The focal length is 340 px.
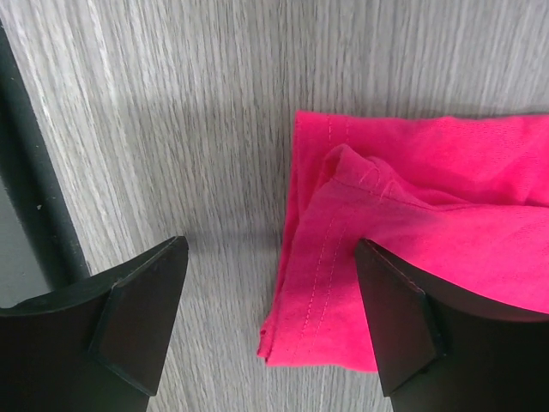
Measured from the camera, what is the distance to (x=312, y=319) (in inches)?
6.10

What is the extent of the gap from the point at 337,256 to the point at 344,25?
8.9 cm

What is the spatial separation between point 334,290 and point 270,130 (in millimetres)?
75

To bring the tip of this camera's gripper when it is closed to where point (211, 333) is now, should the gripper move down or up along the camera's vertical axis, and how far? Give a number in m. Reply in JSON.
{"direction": "down", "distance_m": 0.052}

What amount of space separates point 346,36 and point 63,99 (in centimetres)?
10.7

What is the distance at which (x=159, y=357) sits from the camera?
0.388 feet

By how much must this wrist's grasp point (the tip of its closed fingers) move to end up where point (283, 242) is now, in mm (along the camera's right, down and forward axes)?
(6, -1, 5)

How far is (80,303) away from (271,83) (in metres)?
0.096

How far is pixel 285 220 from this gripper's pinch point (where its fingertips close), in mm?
14

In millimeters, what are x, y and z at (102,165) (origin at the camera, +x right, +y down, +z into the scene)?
(-70, -16, 135)

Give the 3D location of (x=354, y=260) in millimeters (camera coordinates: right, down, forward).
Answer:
(35, 24, 148)

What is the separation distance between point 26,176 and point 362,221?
138 millimetres

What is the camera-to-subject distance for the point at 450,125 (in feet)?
0.427

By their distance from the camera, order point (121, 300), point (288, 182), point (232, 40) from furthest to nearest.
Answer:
point (288, 182) → point (232, 40) → point (121, 300)

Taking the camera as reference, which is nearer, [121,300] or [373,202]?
[121,300]

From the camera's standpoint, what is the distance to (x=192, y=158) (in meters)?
0.138

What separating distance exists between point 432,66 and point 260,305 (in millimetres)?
136

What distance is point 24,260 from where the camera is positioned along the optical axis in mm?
150

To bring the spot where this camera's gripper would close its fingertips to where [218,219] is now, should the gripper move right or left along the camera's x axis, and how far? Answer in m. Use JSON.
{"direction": "left", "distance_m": 0.023}

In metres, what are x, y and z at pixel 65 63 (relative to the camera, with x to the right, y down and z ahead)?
(-0.074, -0.050, 0.118)

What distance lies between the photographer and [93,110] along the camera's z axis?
12.6cm

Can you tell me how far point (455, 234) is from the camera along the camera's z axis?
142 millimetres

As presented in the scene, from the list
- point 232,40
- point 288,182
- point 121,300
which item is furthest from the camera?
point 288,182

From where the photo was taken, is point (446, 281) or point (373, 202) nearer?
point (446, 281)

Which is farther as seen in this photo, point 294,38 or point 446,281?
point 294,38

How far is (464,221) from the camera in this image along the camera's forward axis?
13.7 cm

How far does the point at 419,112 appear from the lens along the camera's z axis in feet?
0.453
